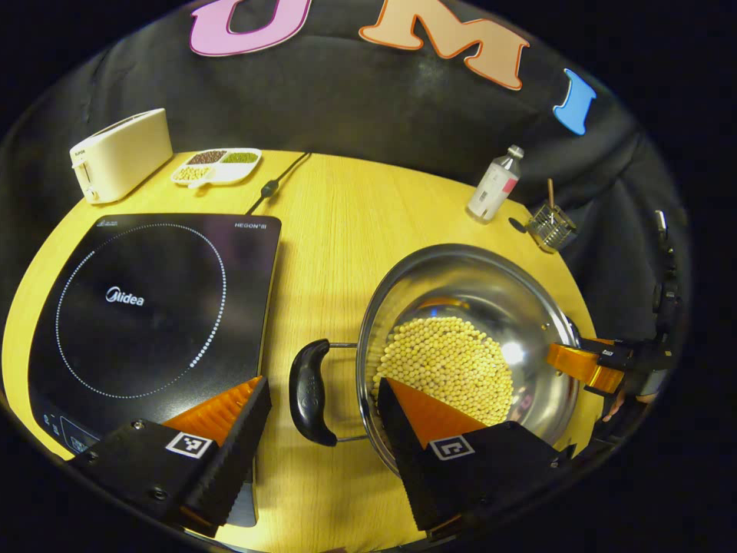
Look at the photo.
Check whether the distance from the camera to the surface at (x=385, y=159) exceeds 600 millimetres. No
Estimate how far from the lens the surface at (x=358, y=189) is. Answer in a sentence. The estimated depth of the surface at (x=358, y=189) from the camera is 394 millimetres.
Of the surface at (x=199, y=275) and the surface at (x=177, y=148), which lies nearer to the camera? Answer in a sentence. Between the surface at (x=177, y=148) and the surface at (x=199, y=275), the nearer to the camera turns out to be the surface at (x=199, y=275).
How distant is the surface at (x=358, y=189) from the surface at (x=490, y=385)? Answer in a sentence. The actual distance between the surface at (x=490, y=385) and the surface at (x=358, y=189) is close to 376 millimetres.
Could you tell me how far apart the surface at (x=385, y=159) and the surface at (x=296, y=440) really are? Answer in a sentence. The estimated distance from the surface at (x=296, y=440) to the surface at (x=385, y=159) is 559 millimetres.
